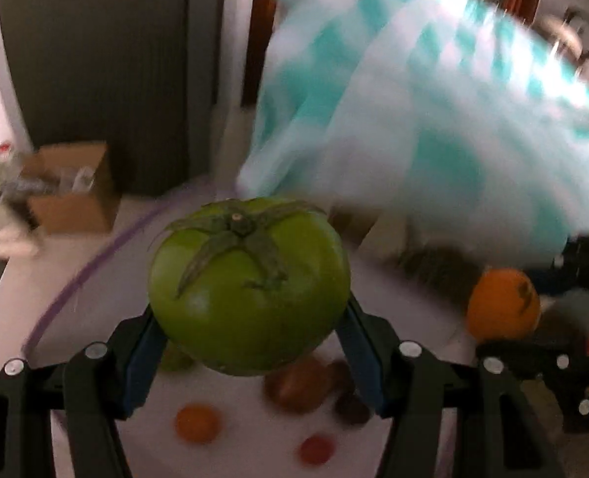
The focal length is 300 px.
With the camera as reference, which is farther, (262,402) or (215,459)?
(262,402)

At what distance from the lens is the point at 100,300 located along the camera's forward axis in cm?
22.6

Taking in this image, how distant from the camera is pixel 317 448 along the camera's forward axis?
0.248m

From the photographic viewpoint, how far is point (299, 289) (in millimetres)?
85

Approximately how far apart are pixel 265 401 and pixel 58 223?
88.6cm

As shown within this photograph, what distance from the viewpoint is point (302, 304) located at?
3.35 inches

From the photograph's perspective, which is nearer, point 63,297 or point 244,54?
point 63,297

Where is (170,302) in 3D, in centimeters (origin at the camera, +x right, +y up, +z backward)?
(-3.5, -1.9, -8.1)

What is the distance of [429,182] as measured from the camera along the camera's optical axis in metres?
0.185

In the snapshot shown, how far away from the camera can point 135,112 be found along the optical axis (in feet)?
2.342

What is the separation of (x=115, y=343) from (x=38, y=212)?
96.2 centimetres

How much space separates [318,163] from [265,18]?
4.306 feet

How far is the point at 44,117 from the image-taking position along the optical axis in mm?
637

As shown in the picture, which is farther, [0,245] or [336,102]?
[0,245]

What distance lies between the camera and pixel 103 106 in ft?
2.210

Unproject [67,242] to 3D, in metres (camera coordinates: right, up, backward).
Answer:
(-0.736, -0.027, -0.790)

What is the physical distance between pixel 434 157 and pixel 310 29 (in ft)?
0.552

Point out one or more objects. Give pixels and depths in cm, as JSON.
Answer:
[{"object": "cardboard box", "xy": [74, 187], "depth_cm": 71.0}, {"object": "dark door", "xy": [94, 29], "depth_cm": 49.2}, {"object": "small orange fruit", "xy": [197, 423], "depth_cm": 21.8}, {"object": "green tomato", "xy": [249, 285], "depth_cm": 8.0}, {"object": "bench", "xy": [99, 314], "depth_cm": 23.0}]
